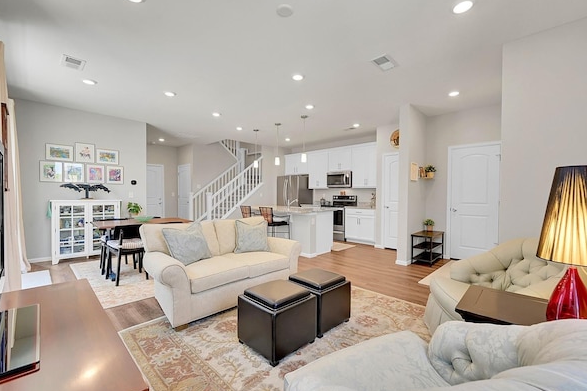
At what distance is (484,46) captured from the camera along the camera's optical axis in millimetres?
2692

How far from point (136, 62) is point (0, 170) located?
8.15ft

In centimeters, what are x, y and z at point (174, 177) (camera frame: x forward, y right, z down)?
(847, -377, -56)

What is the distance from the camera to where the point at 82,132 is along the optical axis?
5025 mm

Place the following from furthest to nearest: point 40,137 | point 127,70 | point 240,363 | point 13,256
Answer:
point 40,137
point 127,70
point 13,256
point 240,363

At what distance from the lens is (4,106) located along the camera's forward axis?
9.28 feet

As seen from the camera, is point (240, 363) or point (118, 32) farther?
point (118, 32)

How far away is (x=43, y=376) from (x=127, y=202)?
17.9 ft

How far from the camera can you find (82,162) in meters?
5.04

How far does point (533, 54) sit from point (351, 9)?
189 centimetres

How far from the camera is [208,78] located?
3515 mm

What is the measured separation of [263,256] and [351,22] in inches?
99.6

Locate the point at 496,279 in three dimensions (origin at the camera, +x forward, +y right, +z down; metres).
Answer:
(2.14, 1.69, 0.70)

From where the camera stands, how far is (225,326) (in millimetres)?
2421

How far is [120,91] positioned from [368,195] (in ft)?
18.5

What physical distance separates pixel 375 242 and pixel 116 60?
5516 mm

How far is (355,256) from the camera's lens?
16.8 feet

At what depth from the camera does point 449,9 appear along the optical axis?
2143 mm

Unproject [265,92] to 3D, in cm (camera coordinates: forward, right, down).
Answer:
(396, -41, -153)

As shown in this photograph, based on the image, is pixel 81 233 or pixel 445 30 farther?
pixel 81 233

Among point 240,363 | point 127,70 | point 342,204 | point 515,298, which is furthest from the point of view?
point 342,204

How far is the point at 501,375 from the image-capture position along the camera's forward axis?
0.61 metres

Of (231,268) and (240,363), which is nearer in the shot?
(240,363)
